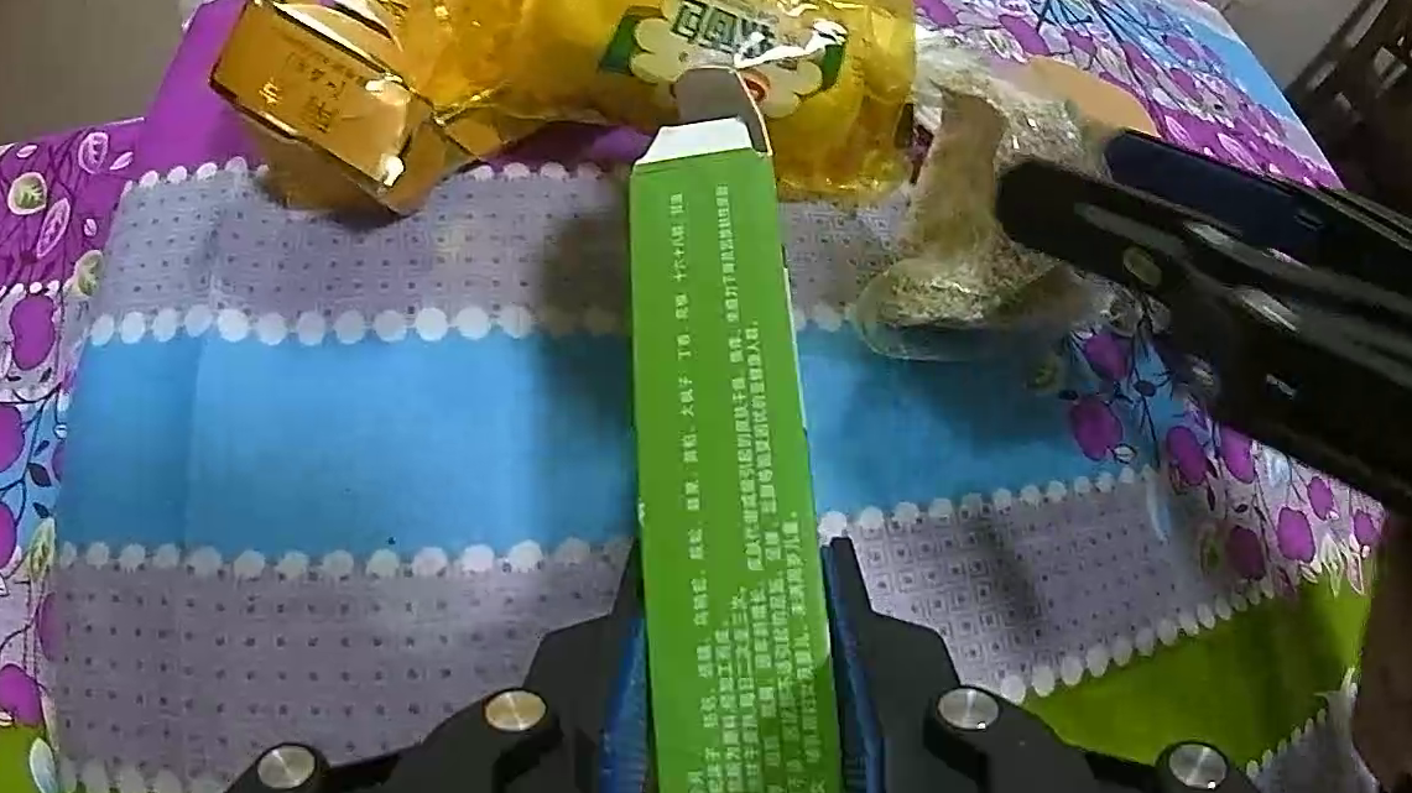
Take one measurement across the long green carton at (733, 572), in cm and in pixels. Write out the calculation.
Actual size ≈ 2.3 cm
Endpoints: (641, 581), (822, 564)
Size in the image = √((822 − 641)² + (581 − 564)²) = 182 px
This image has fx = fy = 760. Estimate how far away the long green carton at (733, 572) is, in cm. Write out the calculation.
Depth = focal length × actual size ÷ size in the image = 760 × 2.3 ÷ 182 = 9.6 cm
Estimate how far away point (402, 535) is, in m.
0.127
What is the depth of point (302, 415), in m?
0.130
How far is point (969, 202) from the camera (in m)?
0.164
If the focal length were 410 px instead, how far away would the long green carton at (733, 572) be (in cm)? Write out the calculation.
Depth = focal length × actual size ÷ size in the image = 410 × 2.3 ÷ 182 = 5.2 cm
